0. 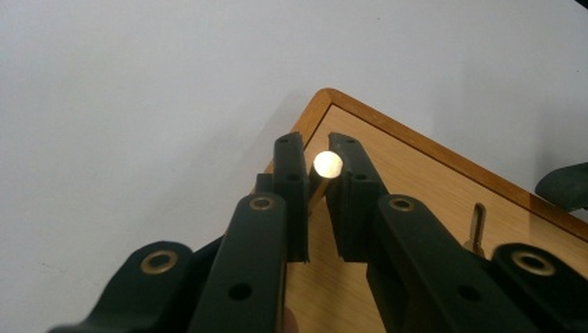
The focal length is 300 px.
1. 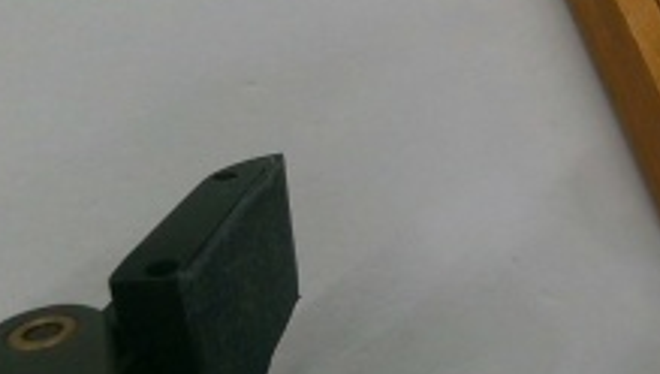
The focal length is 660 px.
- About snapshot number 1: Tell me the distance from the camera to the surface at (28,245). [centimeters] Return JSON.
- {"value_cm": 13.2}
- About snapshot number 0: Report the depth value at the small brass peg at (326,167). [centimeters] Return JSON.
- {"value_cm": 8.8}
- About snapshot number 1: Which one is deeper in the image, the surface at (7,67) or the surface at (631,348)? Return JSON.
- {"value": "surface at (7,67)"}
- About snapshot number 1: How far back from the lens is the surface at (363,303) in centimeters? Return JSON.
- {"value_cm": 12.1}
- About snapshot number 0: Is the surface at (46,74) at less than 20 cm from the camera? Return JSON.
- {"value": true}
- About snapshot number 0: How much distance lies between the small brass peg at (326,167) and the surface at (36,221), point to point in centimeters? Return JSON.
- {"value_cm": 10.1}
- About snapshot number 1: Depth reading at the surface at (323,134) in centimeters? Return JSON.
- {"value_cm": 14.0}
